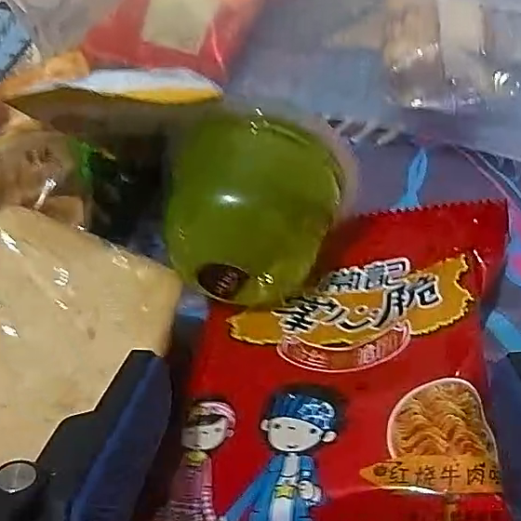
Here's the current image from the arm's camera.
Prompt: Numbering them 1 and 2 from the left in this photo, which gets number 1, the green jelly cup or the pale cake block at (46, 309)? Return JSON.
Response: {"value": "the pale cake block"}

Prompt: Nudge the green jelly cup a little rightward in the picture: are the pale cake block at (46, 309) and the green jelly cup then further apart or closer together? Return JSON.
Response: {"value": "further apart"}

